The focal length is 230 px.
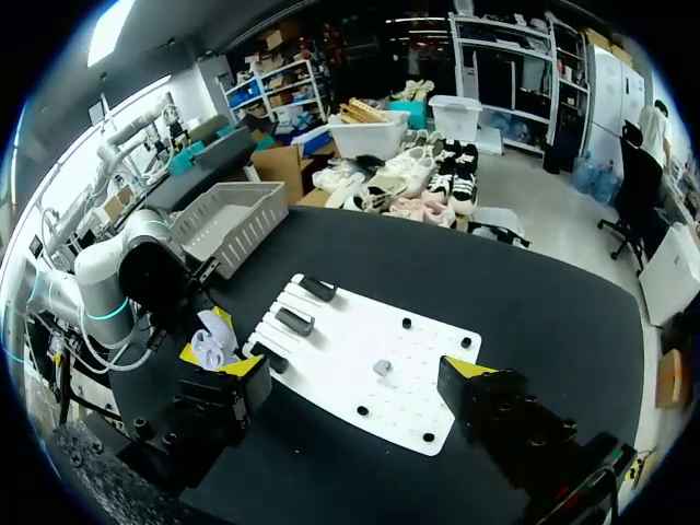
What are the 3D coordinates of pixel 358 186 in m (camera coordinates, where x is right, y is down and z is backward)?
(0.014, -0.360, -0.894)

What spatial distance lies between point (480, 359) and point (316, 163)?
193.1 centimetres

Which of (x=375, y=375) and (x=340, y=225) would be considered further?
(x=340, y=225)

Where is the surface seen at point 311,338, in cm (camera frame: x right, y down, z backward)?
(-5.9, 8.6, -30.0)

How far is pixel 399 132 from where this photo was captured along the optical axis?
3.340ft

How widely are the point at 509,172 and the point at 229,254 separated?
2.507m

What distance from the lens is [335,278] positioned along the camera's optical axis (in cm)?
36.8

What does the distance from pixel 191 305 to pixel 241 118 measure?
5.085 metres

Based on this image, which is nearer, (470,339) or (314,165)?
(470,339)

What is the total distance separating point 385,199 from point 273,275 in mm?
534

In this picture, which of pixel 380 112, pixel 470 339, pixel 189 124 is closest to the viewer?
pixel 470 339

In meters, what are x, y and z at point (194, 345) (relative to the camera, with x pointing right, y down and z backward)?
(-0.137, 0.060, -0.156)

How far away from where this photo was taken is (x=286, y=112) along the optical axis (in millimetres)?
2862

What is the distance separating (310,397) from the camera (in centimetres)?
24.9

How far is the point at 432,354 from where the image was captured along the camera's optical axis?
0.254 m

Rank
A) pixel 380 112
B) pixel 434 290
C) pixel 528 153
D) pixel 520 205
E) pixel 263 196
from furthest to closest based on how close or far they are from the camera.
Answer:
pixel 528 153 > pixel 520 205 > pixel 380 112 > pixel 263 196 > pixel 434 290

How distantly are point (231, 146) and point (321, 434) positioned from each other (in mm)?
1478

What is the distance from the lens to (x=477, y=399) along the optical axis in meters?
0.065

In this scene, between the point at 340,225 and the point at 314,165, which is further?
the point at 314,165

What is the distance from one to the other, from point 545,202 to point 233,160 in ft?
7.989

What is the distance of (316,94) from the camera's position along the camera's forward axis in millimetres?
2592

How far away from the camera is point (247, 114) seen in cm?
333.8

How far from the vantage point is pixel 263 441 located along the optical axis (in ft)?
0.732
